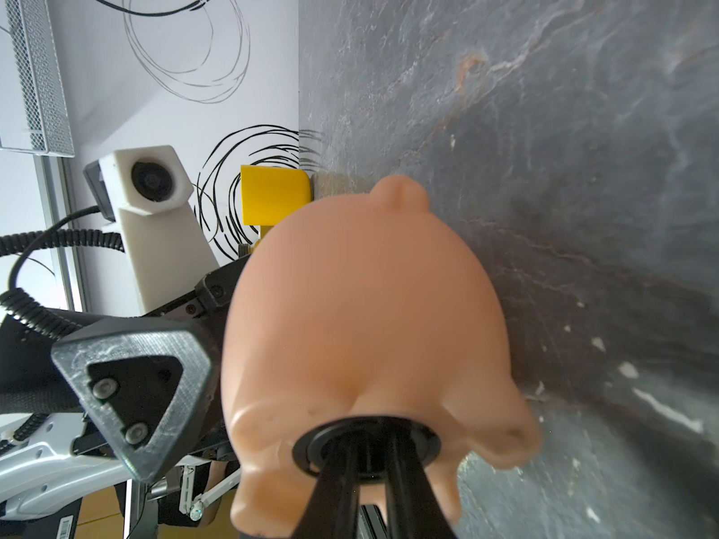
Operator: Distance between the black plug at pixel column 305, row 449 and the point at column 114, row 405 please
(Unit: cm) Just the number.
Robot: 9.2
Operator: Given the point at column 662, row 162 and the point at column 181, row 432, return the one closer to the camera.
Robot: point at column 662, row 162
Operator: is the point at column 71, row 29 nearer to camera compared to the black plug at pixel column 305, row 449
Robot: No.
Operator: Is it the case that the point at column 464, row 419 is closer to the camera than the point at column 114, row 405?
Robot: Yes.
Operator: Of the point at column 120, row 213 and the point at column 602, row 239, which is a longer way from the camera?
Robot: point at column 120, row 213
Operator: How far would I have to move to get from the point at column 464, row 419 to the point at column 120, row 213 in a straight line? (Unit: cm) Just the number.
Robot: 18.6
